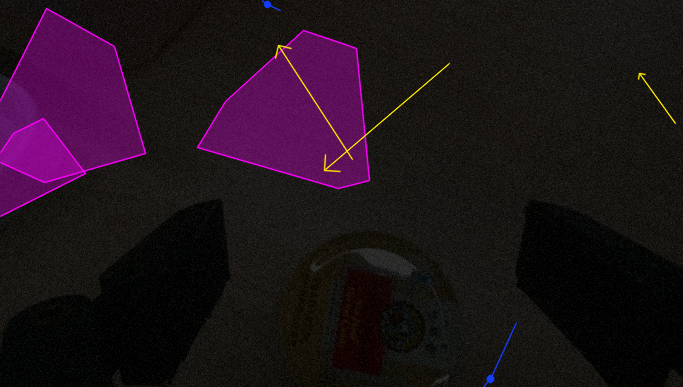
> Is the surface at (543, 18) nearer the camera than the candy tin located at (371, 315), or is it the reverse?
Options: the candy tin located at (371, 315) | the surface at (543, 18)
the candy tin located at (371, 315)
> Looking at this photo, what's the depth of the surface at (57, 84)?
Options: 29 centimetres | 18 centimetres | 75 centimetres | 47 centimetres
18 centimetres
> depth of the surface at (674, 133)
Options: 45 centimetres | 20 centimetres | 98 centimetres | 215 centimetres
20 centimetres
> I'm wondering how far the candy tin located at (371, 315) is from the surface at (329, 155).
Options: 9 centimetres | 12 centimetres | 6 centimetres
9 centimetres
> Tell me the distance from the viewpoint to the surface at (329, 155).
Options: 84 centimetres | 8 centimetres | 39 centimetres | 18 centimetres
18 centimetres
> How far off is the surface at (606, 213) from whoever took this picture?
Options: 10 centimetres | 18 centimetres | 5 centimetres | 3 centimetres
18 centimetres
